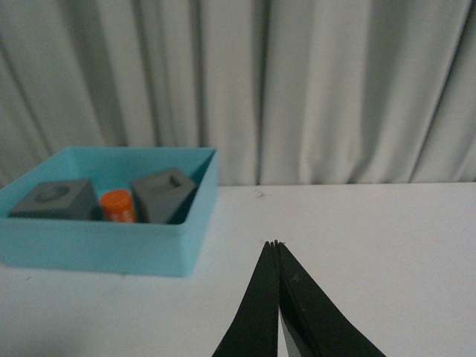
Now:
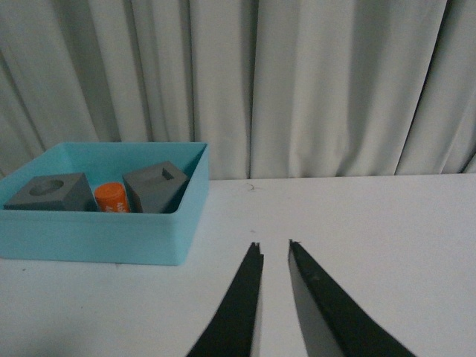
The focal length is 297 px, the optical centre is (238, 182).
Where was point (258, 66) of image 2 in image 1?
[269, 70]
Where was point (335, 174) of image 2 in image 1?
[347, 181]
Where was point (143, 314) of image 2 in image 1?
[149, 329]
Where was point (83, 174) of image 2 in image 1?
[89, 180]
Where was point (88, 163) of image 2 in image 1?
[94, 167]
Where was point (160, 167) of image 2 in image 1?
[167, 174]
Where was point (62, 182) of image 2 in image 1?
[67, 189]
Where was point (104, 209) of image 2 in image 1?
[110, 217]
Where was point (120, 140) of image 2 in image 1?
[127, 144]
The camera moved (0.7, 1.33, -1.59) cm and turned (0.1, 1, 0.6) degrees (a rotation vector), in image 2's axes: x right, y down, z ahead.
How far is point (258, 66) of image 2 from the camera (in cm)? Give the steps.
Same point in image 1: (269, 70)
Lens distortion: small
With the camera's turn undone = (269, 70) rotated by (-0.1, -1, -0.6) degrees = (263, 70)
Disparity in x = 263 - 258 = 5 px, too small to triangulate
Depth: about 50.5 cm
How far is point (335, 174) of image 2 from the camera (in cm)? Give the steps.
Same point in image 1: (347, 181)
Lens distortion: small
With the camera's turn undone = (347, 181) rotated by (-0.1, -1, -0.6) degrees = (341, 180)
Disparity in x = 341 - 335 = 6 px, too small to triangulate
Depth: about 64.6 cm
